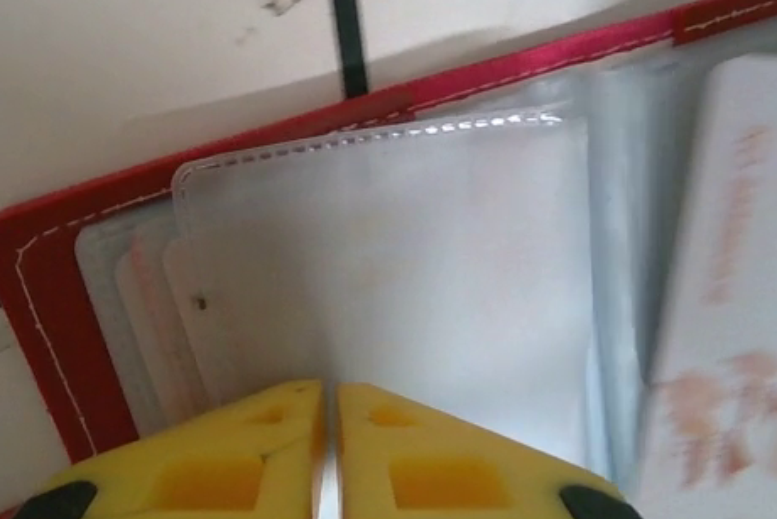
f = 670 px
Relative to where the hand is now, is the pale whitish-pink credit card at x=752, y=286 left or right? Reply in plain English.
Relative to my fingers, the pale whitish-pink credit card at x=752, y=286 is on my right.

